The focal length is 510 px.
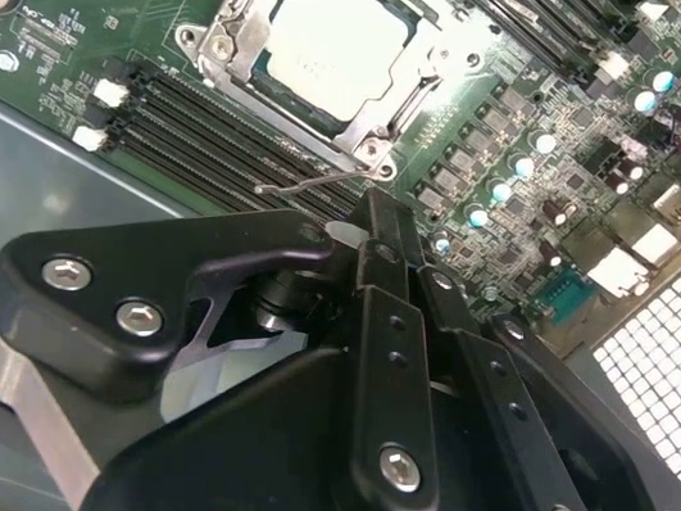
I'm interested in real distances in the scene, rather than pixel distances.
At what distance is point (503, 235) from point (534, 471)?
0.594 ft

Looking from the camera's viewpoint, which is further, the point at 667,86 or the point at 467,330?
the point at 667,86

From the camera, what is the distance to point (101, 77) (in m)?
0.199

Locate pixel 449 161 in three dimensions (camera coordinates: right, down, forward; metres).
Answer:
(0.046, -0.040, 0.215)

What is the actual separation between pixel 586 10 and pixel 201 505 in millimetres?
209

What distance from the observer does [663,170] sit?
221mm

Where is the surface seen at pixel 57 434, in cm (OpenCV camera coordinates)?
(-3.7, 2.3, 6.7)

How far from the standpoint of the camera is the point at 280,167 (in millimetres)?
219

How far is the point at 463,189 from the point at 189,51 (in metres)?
0.128

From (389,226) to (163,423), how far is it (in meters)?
0.084

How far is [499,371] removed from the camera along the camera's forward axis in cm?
9.4

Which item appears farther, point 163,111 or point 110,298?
point 163,111

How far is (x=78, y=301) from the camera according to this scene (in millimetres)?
68

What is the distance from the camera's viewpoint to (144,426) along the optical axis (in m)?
0.068

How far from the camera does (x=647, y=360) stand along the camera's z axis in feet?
0.670

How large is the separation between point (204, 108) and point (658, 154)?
19.7 centimetres

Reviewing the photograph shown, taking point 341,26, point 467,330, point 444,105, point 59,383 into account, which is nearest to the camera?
point 59,383

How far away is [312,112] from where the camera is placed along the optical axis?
205 mm

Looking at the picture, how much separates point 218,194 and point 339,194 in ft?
0.175

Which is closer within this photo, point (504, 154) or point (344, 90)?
point (344, 90)

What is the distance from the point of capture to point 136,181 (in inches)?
8.61

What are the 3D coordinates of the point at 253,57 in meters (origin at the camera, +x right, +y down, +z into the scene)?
(-0.033, -0.075, 0.190)

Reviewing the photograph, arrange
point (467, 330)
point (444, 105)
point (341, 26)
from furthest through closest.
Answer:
1. point (444, 105)
2. point (341, 26)
3. point (467, 330)
